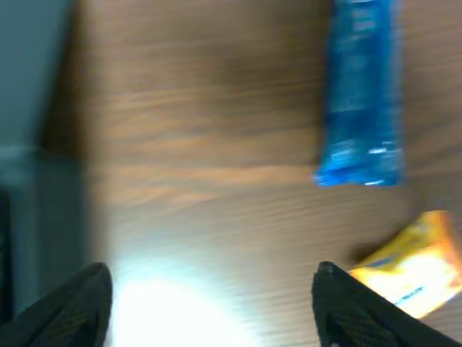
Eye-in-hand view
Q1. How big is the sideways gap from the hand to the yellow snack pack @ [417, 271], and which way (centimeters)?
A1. right 14.8

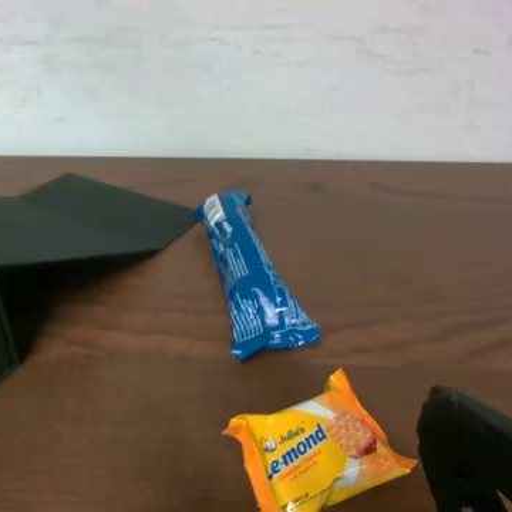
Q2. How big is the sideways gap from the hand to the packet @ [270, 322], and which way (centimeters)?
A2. right 5.0

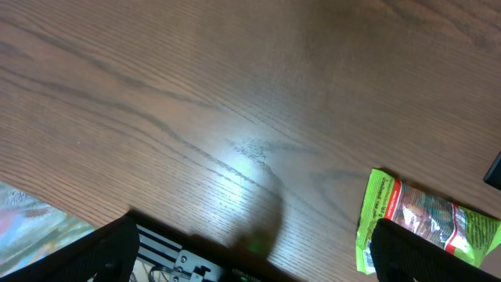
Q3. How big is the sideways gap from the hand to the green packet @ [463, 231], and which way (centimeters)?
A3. right 24.4

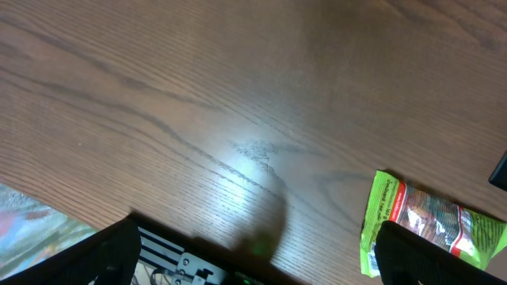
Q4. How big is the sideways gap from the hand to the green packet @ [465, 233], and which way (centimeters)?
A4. right 24.0

